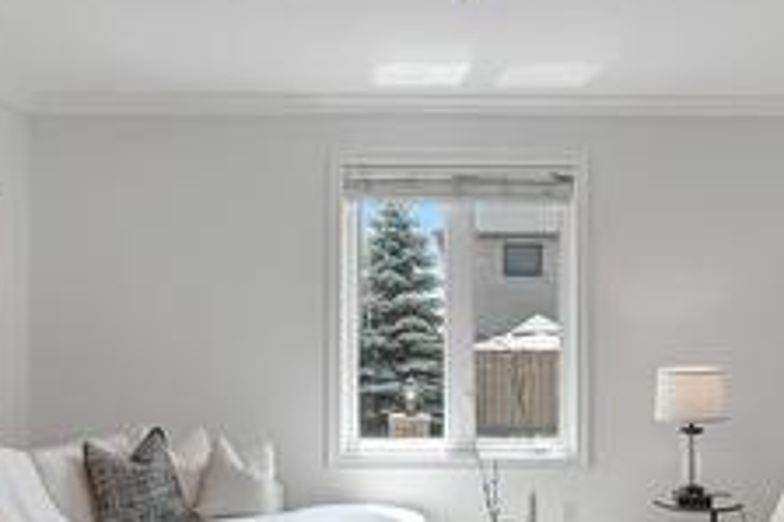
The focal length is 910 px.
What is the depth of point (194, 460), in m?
4.38
